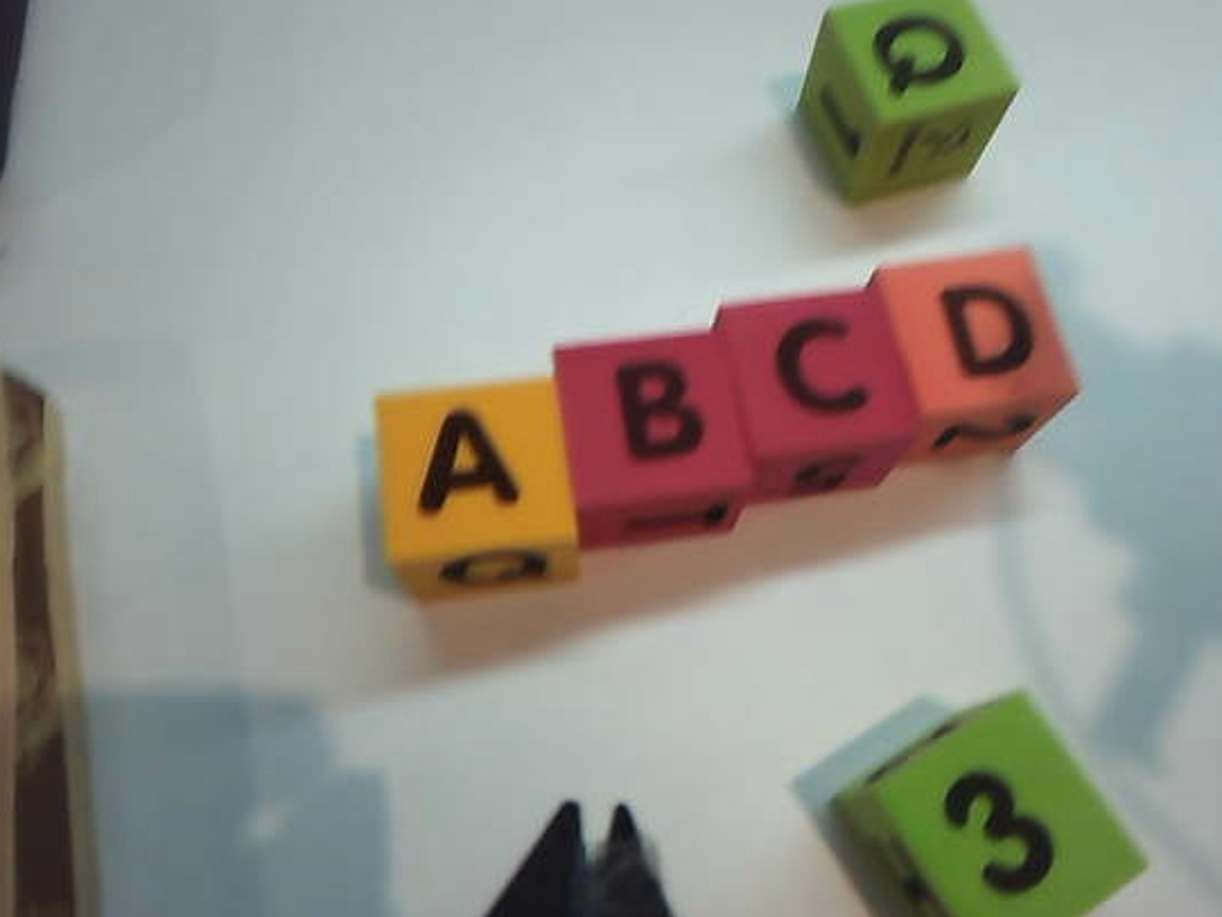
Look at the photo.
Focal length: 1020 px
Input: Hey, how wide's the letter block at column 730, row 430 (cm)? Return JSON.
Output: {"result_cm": 4.9}
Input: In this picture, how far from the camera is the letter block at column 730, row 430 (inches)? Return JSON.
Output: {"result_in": 11.4}
